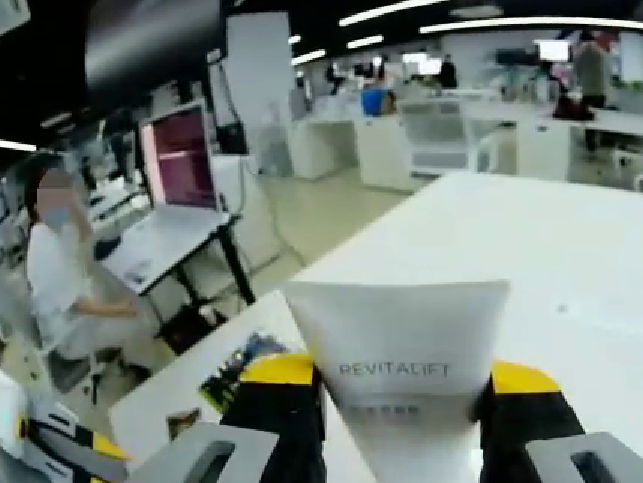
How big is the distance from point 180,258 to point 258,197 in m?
1.67

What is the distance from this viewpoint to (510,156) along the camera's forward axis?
79.71 inches

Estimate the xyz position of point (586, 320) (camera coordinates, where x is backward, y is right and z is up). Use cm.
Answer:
(-33.4, 37.3, -12.9)

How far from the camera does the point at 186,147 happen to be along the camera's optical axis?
24.41 inches

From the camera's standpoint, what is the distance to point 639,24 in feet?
6.57

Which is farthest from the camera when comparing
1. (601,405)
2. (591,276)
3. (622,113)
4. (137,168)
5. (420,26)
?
(420,26)

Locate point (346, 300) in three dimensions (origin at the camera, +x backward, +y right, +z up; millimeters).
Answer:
(-76, 6, -14)

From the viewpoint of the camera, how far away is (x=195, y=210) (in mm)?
677

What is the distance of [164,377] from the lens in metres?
0.46

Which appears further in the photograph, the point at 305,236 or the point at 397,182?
the point at 397,182

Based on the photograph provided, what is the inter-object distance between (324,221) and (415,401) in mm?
2608

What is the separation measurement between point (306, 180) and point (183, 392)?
3.50 m

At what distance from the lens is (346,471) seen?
0.915ft

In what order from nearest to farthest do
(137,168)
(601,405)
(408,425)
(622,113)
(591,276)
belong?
1. (408,425)
2. (601,405)
3. (591,276)
4. (137,168)
5. (622,113)

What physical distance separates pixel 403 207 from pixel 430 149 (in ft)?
3.86

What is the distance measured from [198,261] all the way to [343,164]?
2259mm

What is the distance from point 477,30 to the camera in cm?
377.1

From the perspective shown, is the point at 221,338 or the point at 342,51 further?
the point at 342,51

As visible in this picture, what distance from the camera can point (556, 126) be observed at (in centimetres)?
158.1

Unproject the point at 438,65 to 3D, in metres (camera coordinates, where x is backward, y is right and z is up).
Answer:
(-4.023, 1.645, 2.664)

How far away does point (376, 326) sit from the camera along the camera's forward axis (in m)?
0.07

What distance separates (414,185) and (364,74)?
2884mm

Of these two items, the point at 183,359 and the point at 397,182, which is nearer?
the point at 183,359
